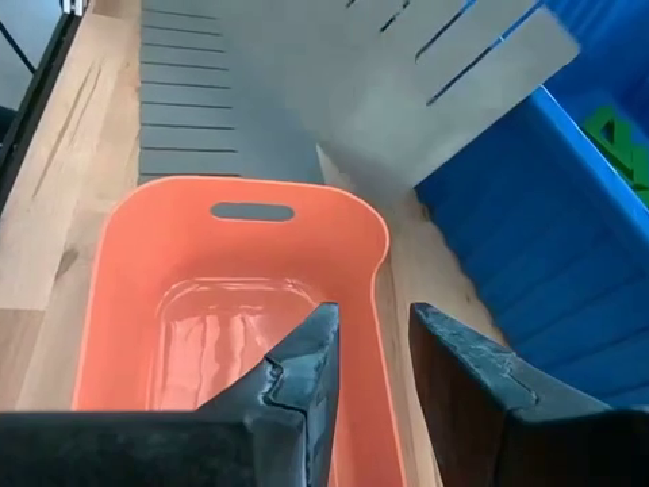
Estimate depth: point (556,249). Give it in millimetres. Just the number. 329
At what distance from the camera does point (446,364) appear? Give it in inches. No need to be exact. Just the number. 3
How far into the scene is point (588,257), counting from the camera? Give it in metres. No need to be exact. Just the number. 0.30
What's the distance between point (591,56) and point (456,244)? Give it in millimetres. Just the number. 342
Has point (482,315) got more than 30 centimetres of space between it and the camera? Yes
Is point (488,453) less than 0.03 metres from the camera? No
